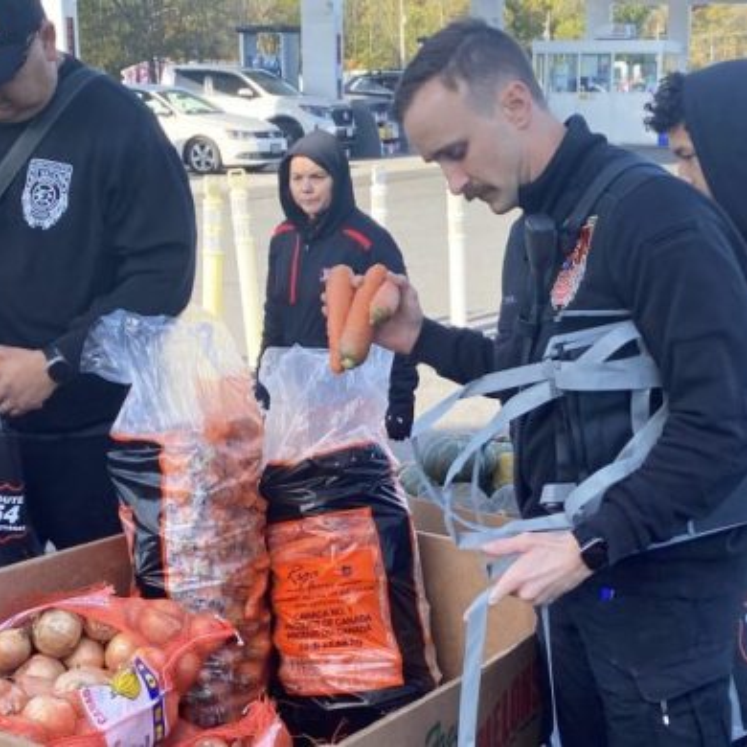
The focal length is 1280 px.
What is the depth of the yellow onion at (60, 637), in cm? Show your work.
Endpoints: (31, 633), (83, 633)
Physical size ≈ 9.3 cm
Size in pixels = 83 - 31 = 52 px
Distance from the camera = focal length * physical size / size in pixels = 1280 * 9.3 / 52 = 228.9 cm
